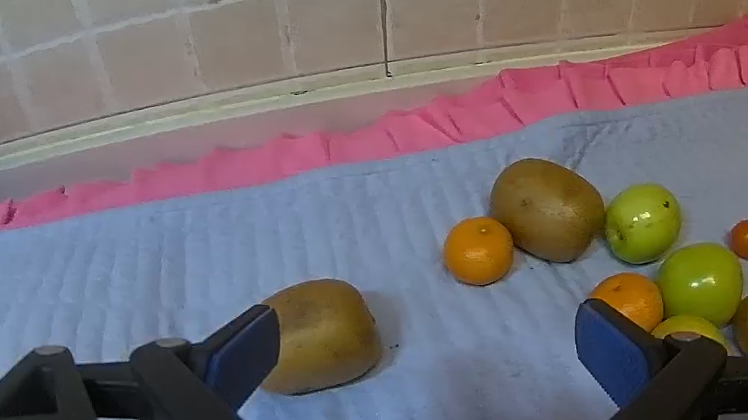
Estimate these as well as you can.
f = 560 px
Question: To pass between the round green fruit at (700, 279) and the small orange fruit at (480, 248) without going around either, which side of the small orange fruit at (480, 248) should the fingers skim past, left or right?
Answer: Right

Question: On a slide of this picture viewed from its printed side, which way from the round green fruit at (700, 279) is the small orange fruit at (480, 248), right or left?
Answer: Left

